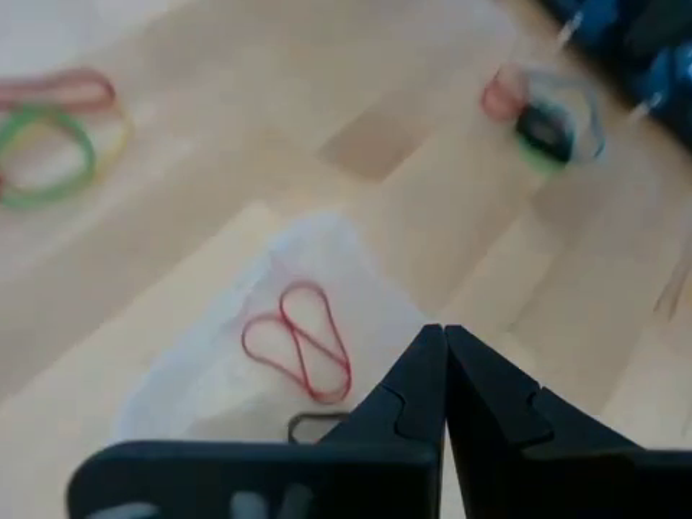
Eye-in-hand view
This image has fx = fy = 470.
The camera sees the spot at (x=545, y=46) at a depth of 17.1 in.
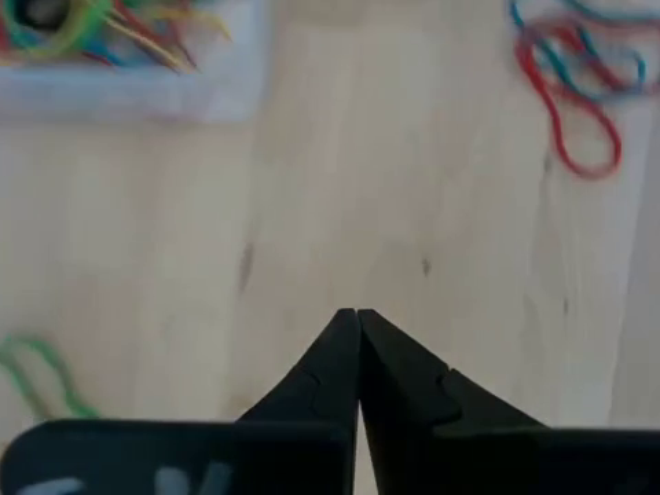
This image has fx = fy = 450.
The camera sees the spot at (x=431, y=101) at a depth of 8.6 in.
